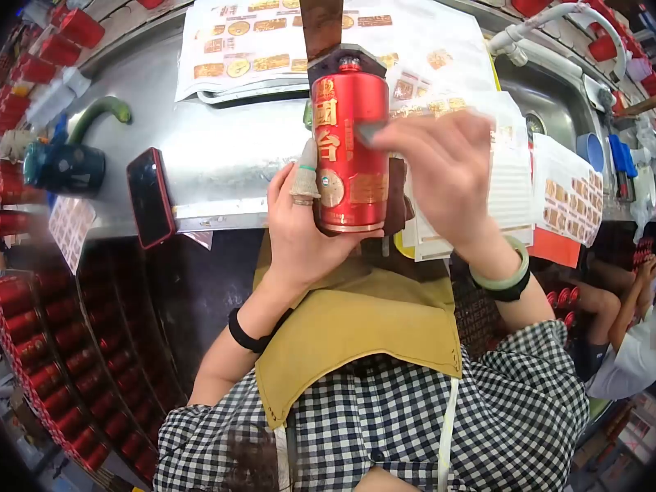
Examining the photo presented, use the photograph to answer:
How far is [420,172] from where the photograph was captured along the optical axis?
6.86 inches

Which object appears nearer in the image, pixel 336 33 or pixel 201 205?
pixel 336 33

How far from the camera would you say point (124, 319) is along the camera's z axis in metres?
0.81

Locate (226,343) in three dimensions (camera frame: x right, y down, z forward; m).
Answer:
(-0.145, 0.139, 0.320)

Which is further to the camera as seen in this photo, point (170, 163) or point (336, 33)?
point (170, 163)

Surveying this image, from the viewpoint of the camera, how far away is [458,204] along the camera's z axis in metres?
0.18

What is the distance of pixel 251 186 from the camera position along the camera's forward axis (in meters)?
0.36

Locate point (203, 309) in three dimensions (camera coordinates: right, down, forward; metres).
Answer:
(-0.588, 0.301, 1.062)

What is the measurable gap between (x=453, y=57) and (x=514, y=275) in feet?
1.28

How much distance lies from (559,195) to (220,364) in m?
0.68

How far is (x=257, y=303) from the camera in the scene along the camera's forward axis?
11.60 inches

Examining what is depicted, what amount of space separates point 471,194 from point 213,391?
36.9 cm

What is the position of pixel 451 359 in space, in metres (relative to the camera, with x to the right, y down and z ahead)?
(0.101, 0.094, 0.175)

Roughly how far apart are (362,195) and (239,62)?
325mm

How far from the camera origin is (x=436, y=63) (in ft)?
1.05

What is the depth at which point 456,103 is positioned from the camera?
0.33 metres

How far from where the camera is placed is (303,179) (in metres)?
0.24

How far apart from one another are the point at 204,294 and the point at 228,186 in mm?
846

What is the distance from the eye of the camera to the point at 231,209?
14.15 inches

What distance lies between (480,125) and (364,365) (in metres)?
0.23
